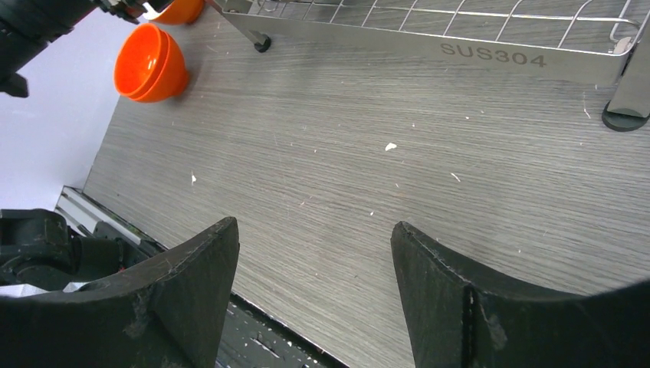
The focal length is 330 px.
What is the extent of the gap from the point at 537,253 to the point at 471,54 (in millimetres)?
140

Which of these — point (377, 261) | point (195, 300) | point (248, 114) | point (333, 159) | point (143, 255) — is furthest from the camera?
point (143, 255)

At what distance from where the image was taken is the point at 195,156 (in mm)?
459

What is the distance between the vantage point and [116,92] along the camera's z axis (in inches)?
27.83

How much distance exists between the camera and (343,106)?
0.341 meters

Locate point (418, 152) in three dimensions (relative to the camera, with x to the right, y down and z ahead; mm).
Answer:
(84, -31, 286)

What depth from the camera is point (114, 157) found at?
0.591 m

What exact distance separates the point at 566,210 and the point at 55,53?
0.810m

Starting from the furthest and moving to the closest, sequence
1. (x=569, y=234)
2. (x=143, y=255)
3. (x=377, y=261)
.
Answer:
1. (x=143, y=255)
2. (x=377, y=261)
3. (x=569, y=234)

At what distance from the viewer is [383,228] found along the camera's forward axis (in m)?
0.287

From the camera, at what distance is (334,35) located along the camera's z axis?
282 millimetres

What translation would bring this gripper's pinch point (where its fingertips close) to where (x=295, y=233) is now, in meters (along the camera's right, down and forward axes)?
(-0.023, 0.028, 0.187)

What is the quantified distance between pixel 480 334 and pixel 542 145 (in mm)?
219

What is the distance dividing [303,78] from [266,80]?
0.061 metres

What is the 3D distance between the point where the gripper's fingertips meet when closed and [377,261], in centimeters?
14.9

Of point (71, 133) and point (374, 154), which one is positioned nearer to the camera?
point (374, 154)

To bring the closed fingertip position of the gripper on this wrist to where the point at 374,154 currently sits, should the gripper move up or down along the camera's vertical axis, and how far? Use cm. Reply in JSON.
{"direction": "up", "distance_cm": 5.0}

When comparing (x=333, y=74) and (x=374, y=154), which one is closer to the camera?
(x=374, y=154)

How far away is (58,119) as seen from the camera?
637 millimetres

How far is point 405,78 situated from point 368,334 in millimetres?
230

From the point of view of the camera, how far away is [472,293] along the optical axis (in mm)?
72

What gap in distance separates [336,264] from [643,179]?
0.732 feet

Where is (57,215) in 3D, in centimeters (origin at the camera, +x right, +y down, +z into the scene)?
(-33.3, 3.5, 41.3)

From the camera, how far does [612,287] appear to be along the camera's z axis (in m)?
0.199

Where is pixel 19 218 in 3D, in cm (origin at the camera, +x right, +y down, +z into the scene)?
(-34.9, 3.4, 37.9)

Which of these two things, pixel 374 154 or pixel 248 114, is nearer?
pixel 374 154

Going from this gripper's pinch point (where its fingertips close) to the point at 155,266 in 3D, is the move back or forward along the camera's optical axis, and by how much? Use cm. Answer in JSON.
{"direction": "back", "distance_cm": 5.9}
